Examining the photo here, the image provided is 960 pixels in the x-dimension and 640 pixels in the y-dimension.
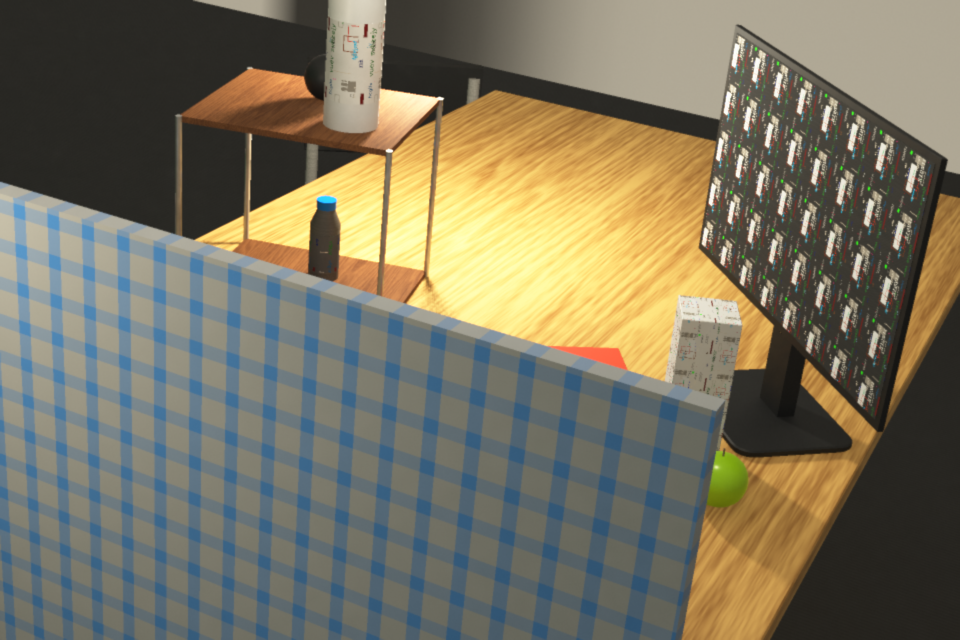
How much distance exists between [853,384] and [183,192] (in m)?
3.541

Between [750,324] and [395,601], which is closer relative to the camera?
[395,601]

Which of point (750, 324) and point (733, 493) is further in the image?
point (750, 324)

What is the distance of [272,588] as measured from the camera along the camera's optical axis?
1250mm

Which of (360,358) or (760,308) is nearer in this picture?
(360,358)

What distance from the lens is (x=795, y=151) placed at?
6.148 feet

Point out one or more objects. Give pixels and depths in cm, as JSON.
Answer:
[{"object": "bottle", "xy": [324, 240], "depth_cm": 220.1}]

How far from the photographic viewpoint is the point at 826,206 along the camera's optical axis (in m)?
1.802

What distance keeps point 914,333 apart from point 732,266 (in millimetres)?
395

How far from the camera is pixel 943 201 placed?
2847mm

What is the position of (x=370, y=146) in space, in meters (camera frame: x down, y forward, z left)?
(-0.230, 1.963, 0.145)

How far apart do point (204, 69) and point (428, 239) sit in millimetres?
4213

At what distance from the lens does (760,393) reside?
2.013 metres

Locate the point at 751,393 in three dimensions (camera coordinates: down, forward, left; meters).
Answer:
(0.100, 2.024, -0.371)

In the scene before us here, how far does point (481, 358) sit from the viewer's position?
1070 millimetres

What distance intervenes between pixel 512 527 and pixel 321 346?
20.0cm

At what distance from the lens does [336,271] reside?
2.236 m

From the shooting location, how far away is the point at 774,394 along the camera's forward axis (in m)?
1.973
